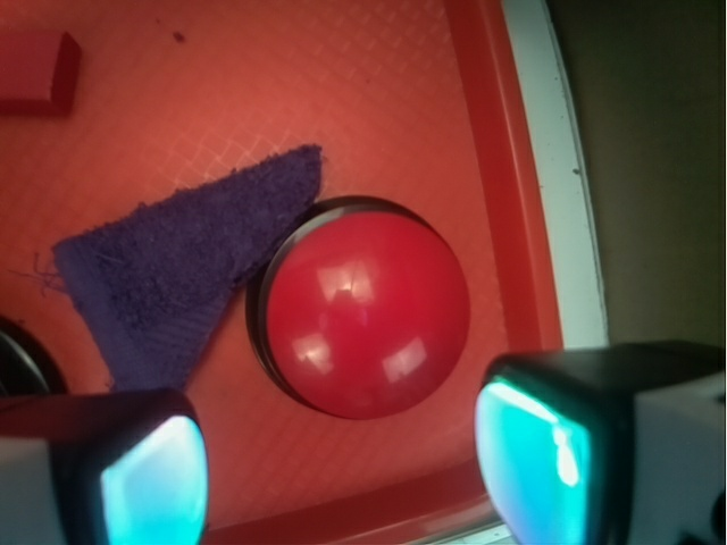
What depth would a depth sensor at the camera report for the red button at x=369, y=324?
12.5 cm
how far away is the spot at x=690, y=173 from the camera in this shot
13.7 cm
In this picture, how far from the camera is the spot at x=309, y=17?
15.3 cm
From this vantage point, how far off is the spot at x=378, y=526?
15.4 cm
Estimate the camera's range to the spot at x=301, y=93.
15.3 cm
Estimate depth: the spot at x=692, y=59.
12.4 cm
